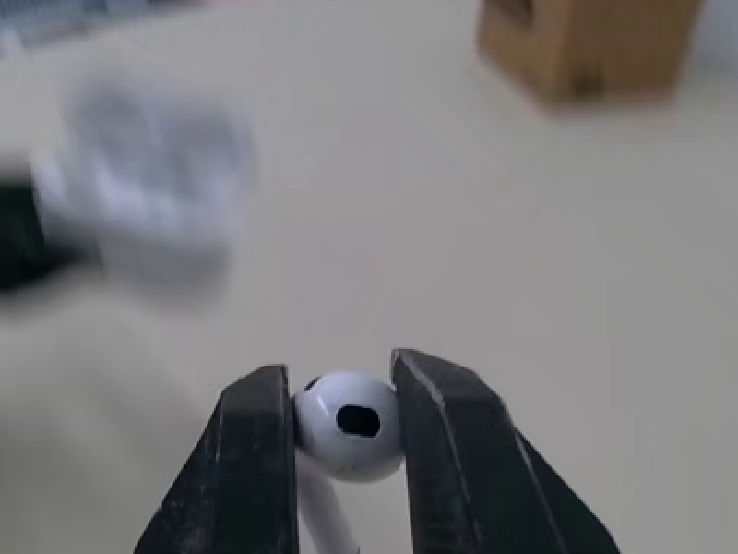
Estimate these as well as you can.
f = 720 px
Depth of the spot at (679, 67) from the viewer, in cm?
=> Somewhere near 55.1 centimeters.
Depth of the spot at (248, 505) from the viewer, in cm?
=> Somewhere near 6.5 centimeters.
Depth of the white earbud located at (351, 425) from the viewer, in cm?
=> Somewhere near 9.4 centimeters.
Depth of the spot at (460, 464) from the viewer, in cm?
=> Somewhere near 7.0 centimeters.
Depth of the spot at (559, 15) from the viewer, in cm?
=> Somewhere near 50.5 centimeters.
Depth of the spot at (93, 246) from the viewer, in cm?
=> Somewhere near 17.4 centimeters.
